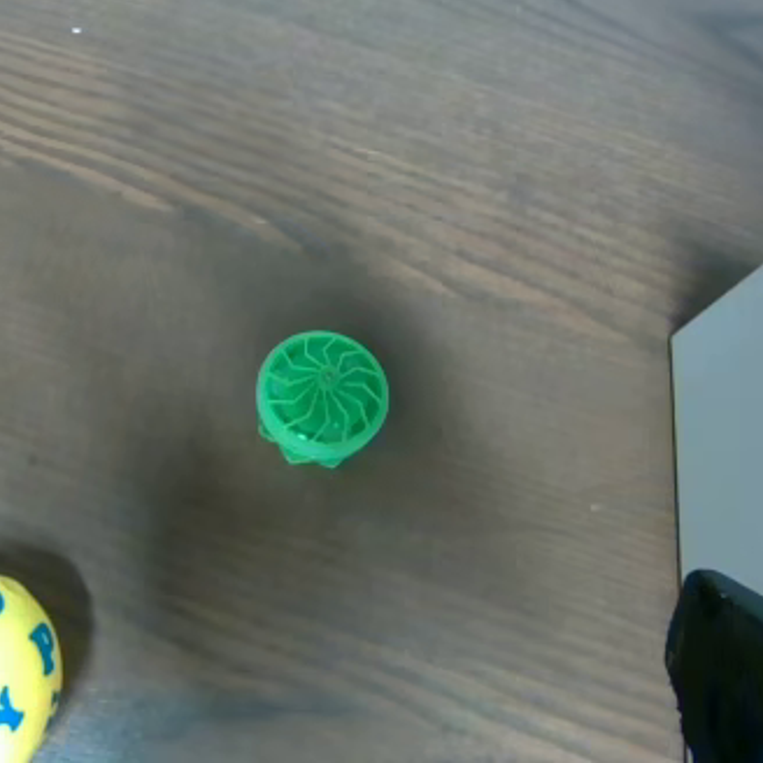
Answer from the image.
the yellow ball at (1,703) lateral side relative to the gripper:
left
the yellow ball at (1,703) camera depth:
20.6 centimeters
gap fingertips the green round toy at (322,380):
20.1 centimeters
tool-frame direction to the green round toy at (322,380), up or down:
down
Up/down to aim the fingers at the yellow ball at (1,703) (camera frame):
down
